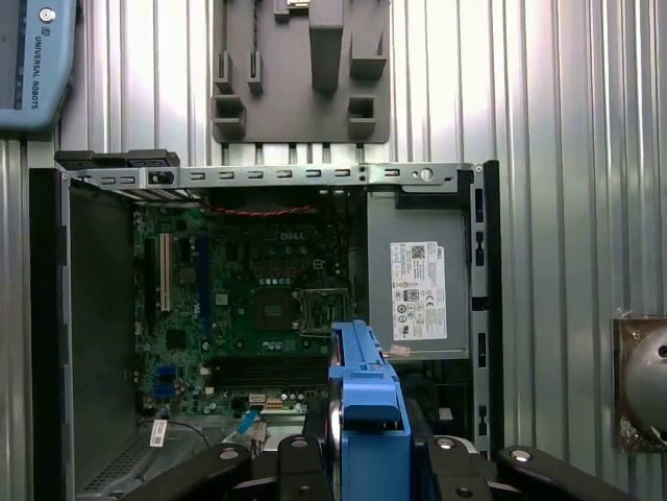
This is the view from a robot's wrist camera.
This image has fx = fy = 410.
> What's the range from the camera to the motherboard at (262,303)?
About 464 mm from the camera.
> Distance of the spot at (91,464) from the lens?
The spot at (91,464) sits about 359 mm away.
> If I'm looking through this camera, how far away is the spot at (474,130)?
Roughly 492 mm from the viewpoint.
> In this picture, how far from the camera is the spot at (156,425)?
That's 409 mm.
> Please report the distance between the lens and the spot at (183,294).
Roughly 462 mm from the viewpoint.
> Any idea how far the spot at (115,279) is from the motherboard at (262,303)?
I'd say 152 mm.
